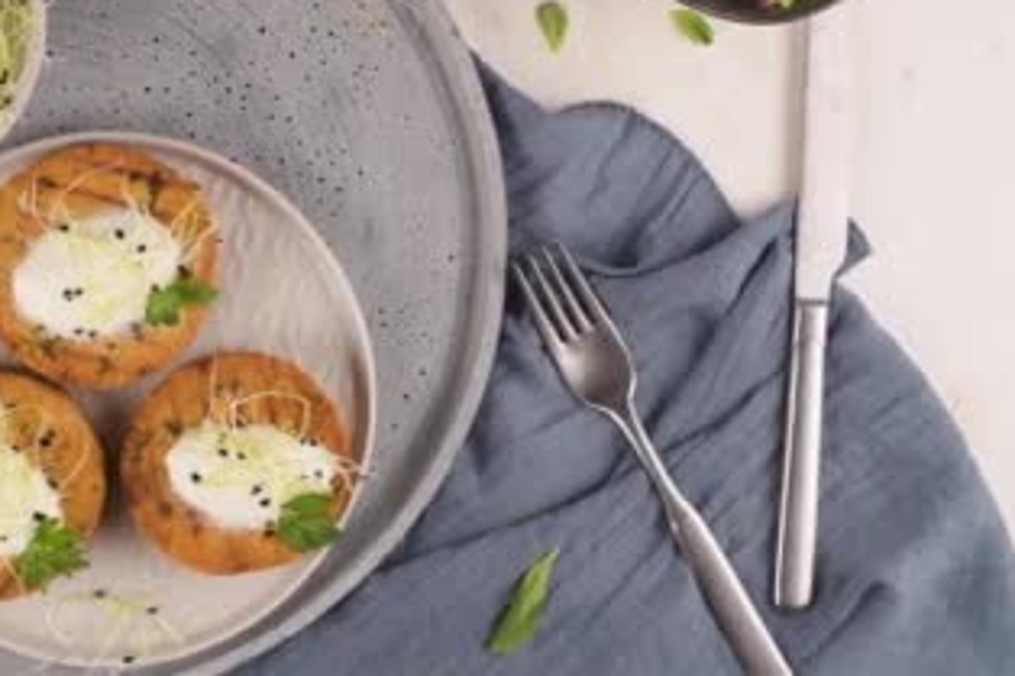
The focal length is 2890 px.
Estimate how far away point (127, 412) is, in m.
0.99
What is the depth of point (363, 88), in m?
0.99
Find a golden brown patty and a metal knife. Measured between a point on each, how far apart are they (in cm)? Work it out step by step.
Golden brown patty: pixel (72, 202), depth ≈ 95.2 cm
Metal knife: pixel (812, 295), depth ≈ 100.1 cm
Gap in the image plane ≈ 25.4 cm
Depth gap = 100.1 - 95.2 = 4.9 cm
Distance = √(gap in the image plane² + depth gap²) = √(25.4² + 4.9²) = 25.9 cm
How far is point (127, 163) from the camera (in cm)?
95.9
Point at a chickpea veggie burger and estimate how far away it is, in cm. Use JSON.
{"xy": [95, 263], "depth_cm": 93.3}
